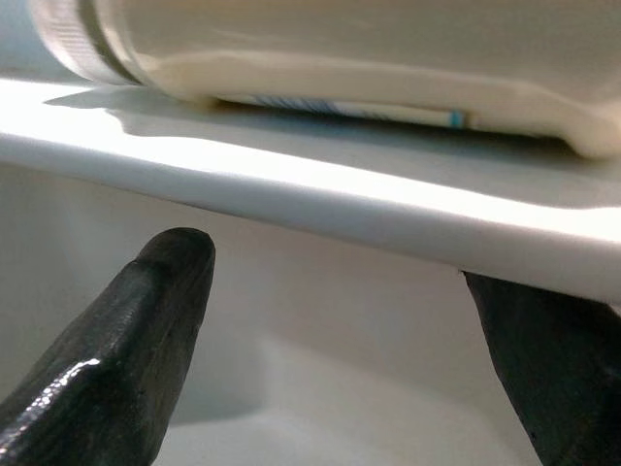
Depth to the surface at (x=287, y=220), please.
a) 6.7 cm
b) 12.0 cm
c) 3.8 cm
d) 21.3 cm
a

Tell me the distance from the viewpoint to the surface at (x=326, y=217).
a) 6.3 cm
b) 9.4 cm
a

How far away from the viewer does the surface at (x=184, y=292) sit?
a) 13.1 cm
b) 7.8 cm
b

